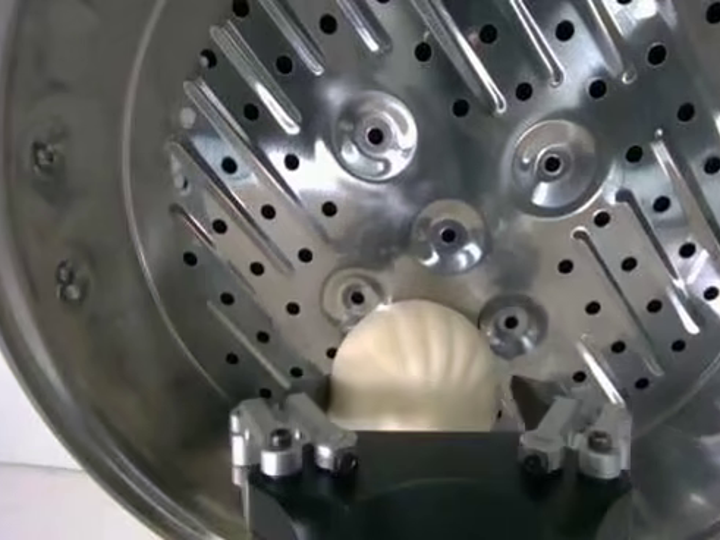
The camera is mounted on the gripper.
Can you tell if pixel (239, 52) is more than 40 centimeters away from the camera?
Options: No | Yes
No
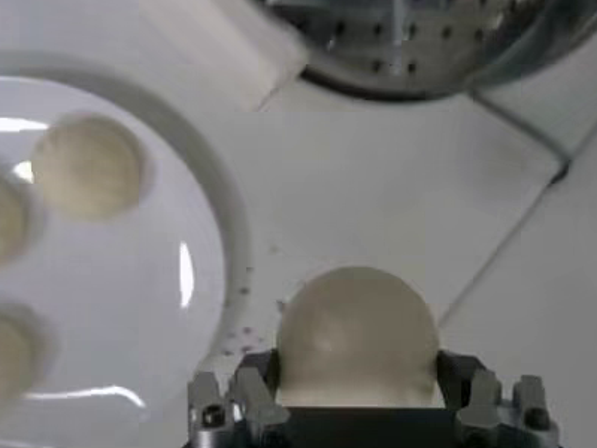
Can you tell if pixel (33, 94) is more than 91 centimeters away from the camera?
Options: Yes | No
No
